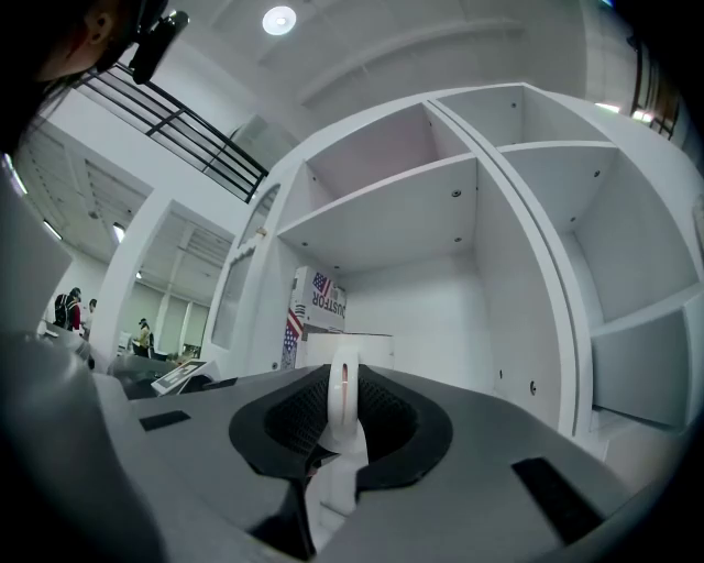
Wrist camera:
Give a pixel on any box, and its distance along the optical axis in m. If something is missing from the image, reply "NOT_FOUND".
(311, 312), 0.357 meters
